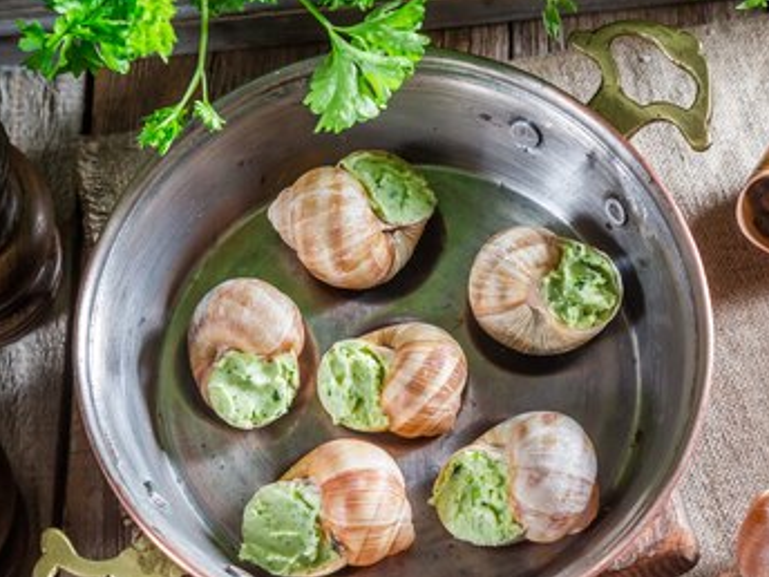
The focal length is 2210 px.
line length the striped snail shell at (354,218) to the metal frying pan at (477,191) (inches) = 1.8
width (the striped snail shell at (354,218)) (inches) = 1.3
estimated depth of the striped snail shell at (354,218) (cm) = 57.2
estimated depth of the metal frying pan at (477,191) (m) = 0.602
